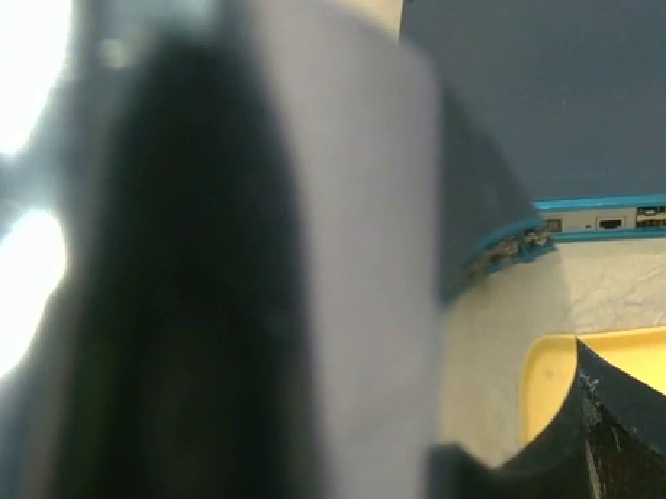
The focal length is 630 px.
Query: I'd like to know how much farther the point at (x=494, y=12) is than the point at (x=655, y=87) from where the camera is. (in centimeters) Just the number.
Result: 7.4
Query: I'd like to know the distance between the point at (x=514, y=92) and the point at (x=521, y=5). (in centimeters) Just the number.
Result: 8.0
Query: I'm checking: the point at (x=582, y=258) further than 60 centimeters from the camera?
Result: no
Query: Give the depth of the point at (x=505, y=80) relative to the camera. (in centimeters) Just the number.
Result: 39.1
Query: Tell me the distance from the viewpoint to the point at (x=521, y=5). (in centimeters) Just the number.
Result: 42.0
